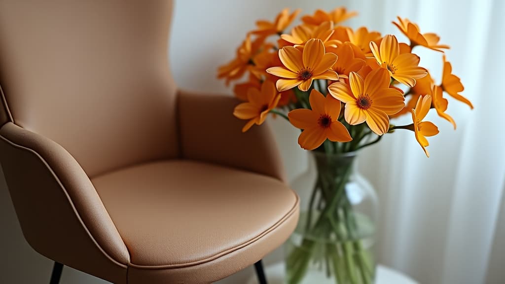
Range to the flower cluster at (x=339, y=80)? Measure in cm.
154.0 cm
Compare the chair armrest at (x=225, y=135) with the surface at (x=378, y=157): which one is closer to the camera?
the chair armrest at (x=225, y=135)
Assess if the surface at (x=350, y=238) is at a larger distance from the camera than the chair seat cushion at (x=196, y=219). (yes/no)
yes
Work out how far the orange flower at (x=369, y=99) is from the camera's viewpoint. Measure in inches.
59.9 in
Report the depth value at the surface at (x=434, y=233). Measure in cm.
225.3 cm
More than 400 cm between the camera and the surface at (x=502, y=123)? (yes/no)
no
